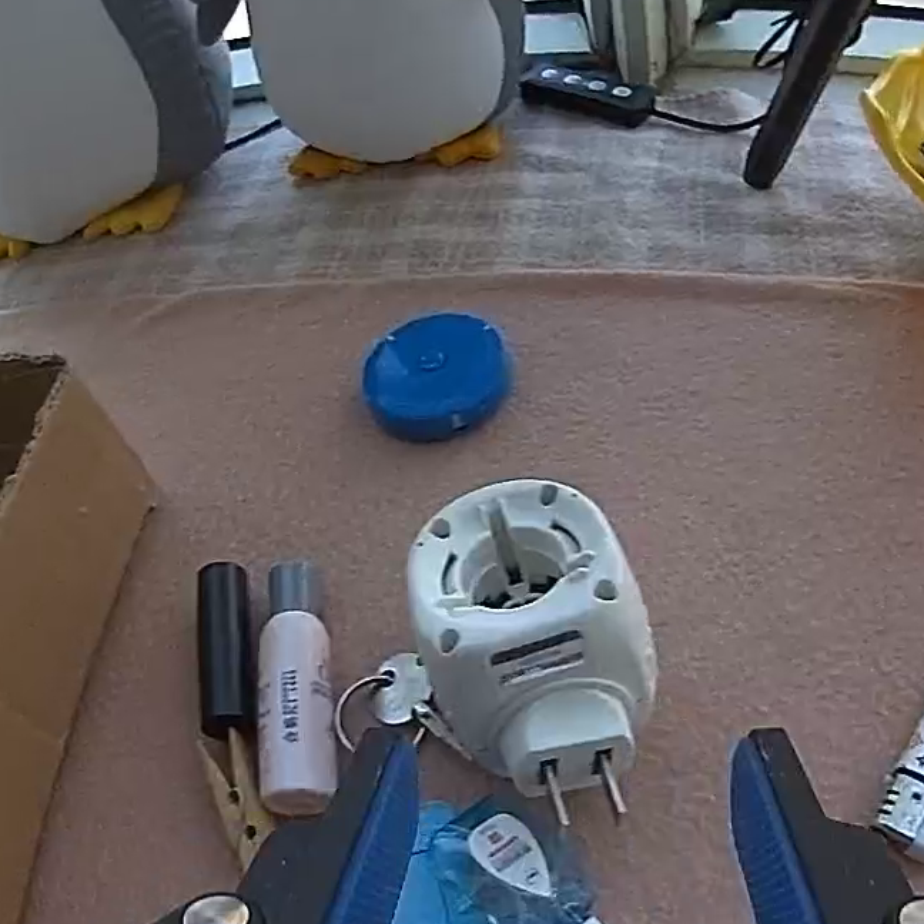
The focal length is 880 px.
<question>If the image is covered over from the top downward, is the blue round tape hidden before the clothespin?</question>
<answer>Yes</answer>
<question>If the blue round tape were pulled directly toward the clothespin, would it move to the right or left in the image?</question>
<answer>Left</answer>
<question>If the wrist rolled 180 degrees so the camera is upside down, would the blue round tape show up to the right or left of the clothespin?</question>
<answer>Left</answer>
